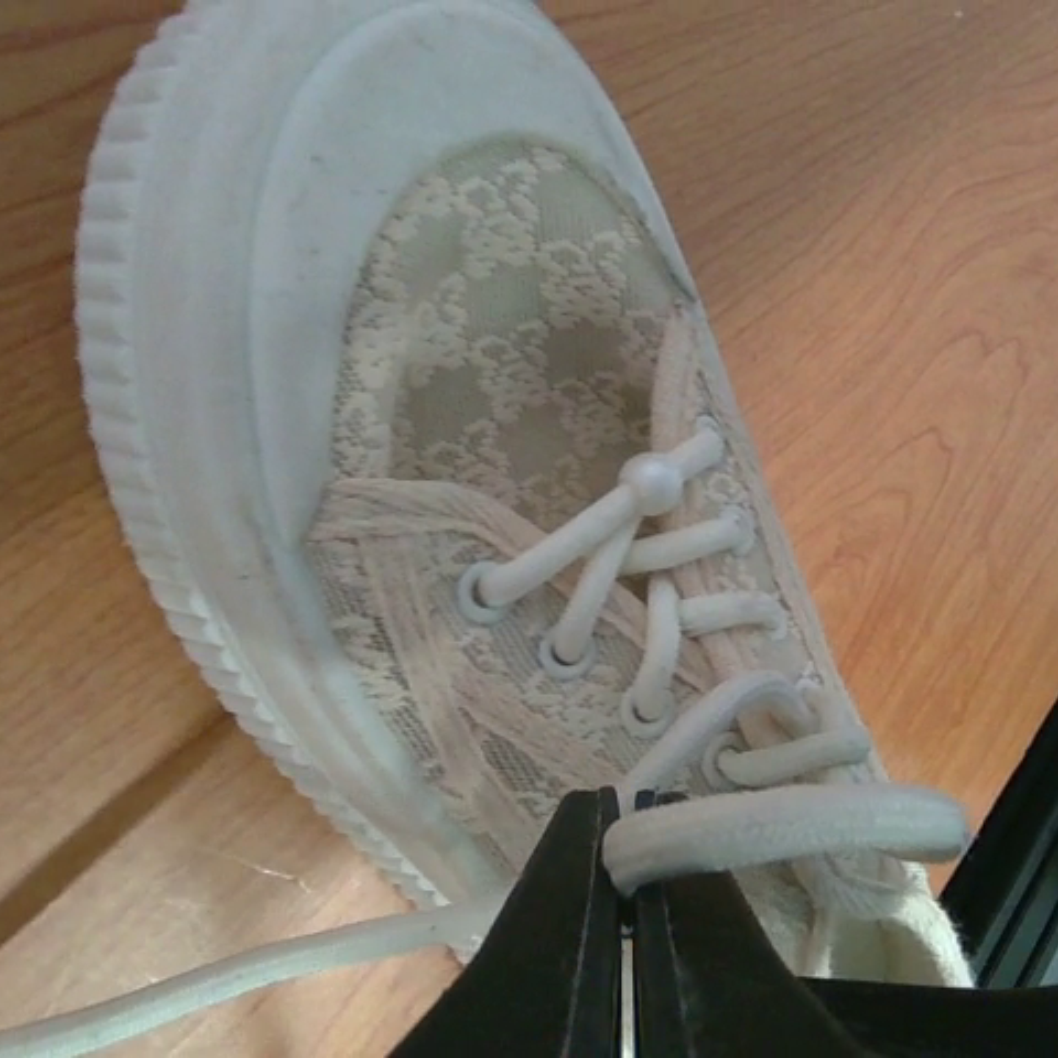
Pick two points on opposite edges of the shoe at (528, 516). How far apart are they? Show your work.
Physical size ≈ 9.7 cm
Edges: (206, 675), (740, 413)
Size in the image = √((740 − 206)² + (675 − 413)²) = 595 px
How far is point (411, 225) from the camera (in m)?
0.110
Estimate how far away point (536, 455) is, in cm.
14.6
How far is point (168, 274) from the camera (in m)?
0.104
